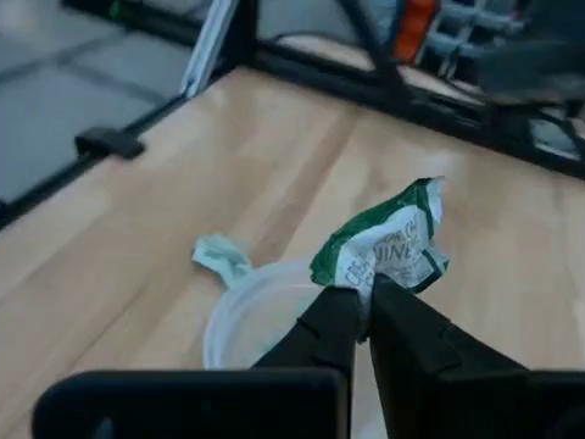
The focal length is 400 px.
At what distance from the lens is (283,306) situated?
269 mm

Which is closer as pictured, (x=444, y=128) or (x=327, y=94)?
(x=444, y=128)

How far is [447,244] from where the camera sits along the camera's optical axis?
1.097 ft

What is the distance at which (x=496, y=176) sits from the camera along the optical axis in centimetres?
42.5

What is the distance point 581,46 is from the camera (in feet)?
0.486

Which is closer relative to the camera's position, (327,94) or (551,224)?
(551,224)

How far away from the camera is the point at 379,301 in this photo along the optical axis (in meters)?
0.085

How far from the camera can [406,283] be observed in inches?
4.49

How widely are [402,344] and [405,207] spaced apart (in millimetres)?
52

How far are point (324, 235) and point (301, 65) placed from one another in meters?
0.293

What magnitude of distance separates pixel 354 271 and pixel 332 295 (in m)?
0.015

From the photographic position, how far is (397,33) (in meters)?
2.118

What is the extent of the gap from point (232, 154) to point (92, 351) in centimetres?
21.6

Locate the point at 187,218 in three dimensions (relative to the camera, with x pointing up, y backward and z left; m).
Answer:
(0.000, -0.318, 0.083)

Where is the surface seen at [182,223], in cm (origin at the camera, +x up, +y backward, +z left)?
(-0.3, -31.5, 8.5)

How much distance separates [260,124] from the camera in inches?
17.10

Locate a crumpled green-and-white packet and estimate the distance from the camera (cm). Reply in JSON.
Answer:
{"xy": [385, 248], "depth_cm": 10.7}
